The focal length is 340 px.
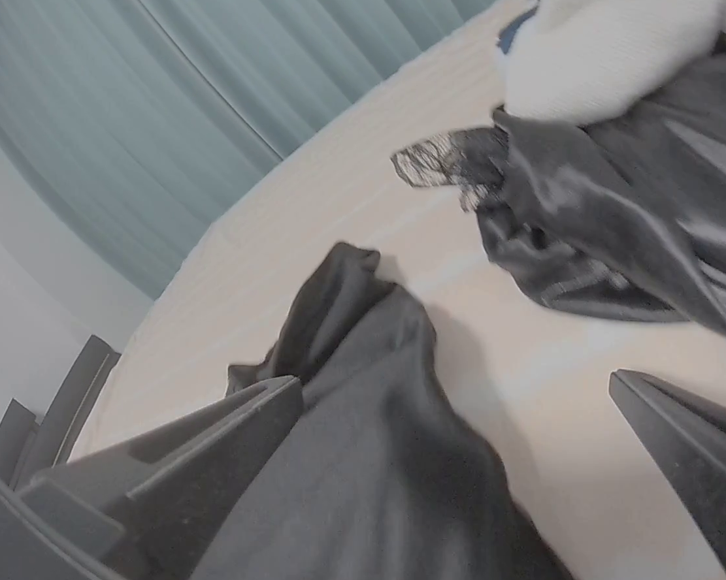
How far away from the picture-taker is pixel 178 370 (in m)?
0.442

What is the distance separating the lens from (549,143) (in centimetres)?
9.8

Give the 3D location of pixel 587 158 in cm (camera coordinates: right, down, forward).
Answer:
(7.2, -4.1, 8.8)

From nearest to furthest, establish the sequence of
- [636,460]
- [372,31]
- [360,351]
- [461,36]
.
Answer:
[636,460] → [360,351] → [461,36] → [372,31]

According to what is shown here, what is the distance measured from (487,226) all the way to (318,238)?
0.789 feet

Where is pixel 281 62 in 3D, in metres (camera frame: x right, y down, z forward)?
(-0.372, -0.886, 1.187)

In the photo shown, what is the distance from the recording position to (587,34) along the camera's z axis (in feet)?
0.286

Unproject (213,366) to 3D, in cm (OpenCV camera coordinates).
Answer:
(-15.4, 8.1, 35.2)

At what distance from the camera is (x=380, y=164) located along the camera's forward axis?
37.2cm

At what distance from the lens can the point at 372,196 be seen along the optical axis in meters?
0.324

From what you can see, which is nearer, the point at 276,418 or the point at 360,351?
the point at 276,418

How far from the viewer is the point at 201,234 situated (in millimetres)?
1910

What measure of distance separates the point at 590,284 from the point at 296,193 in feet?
1.814

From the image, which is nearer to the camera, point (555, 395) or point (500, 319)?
point (555, 395)

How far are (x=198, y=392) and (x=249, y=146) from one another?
1.407 metres

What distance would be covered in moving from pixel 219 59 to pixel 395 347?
1559 mm

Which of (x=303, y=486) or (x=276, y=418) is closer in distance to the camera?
(x=276, y=418)

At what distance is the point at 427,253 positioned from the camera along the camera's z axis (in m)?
0.204

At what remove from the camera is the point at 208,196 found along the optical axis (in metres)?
1.714

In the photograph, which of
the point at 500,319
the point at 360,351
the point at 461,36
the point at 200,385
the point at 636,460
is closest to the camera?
the point at 636,460

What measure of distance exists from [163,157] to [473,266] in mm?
1893

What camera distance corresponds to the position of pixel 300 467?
15.4 centimetres

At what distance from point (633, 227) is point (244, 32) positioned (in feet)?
5.066
